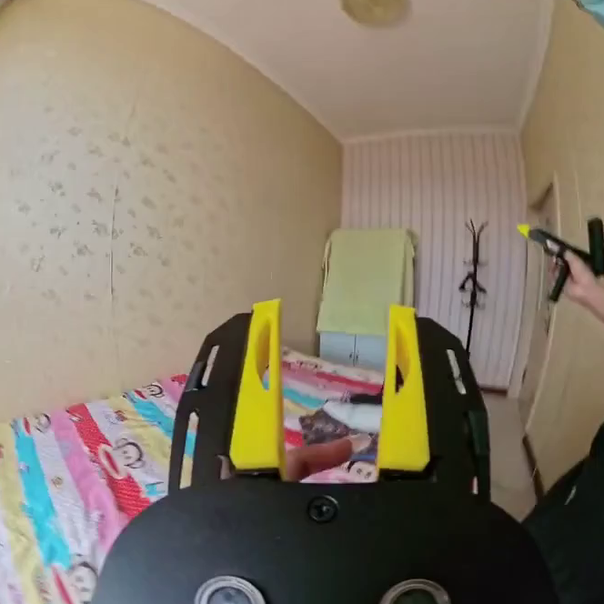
Prompt: which one closer to camera, the spot at pixel 173,357 or the spot at pixel 407,518?
Response: the spot at pixel 407,518

Prompt: Along the viewing direction, how far away is the spot at pixel 153,374? No need to be exact.
Response: 1.9 m

Prompt: How far is the spot at pixel 172,357 from me, looking through this camera? No need to be exact.
Response: 2.0 m

Prompt: In three-dimensional space, how far apart are the spot at pixel 407,518 and the spot at pixel 173,357? No need to be exact.
Response: 2.3 m

Prompt: What's the length of the vector from the spot at pixel 172,357 to the spot at pixel 153,374? No need to be exact.
Response: 0.2 m

